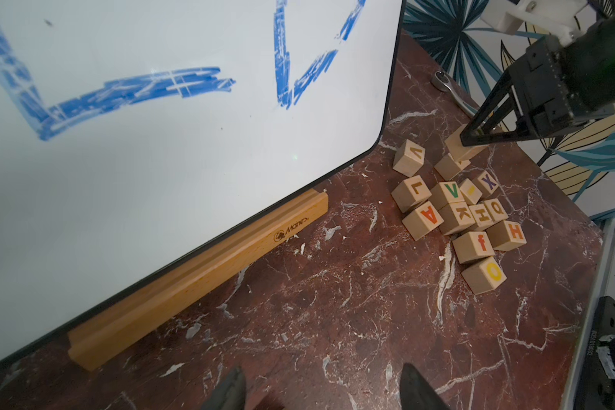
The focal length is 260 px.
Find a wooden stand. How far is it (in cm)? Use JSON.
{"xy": [113, 329], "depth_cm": 14.6}
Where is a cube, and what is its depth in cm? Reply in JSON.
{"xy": [484, 276], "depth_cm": 30.1}
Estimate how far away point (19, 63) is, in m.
0.092
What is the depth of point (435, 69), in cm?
53.1
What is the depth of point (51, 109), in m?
0.103
